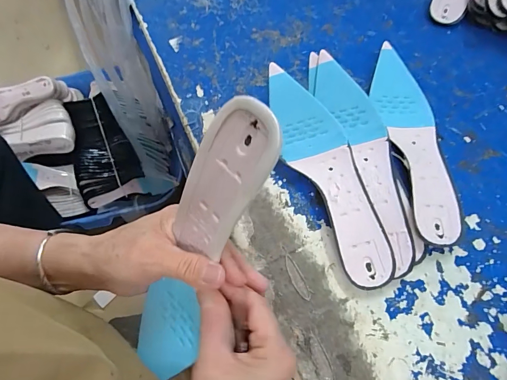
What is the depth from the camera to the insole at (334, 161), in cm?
35.7
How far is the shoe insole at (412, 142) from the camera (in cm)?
38.3
